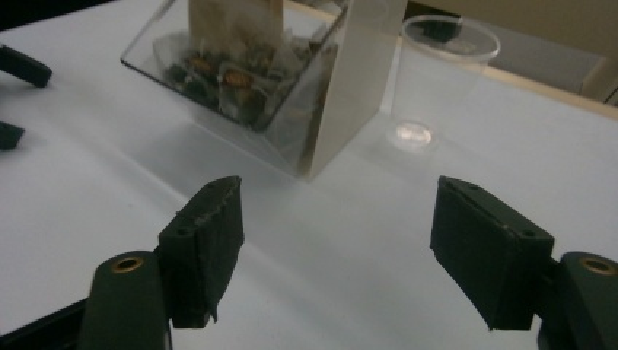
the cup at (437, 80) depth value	9 inches
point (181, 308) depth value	3 inches
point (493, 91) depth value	14 inches
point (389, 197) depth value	10 inches
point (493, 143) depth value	12 inches
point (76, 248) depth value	8 inches
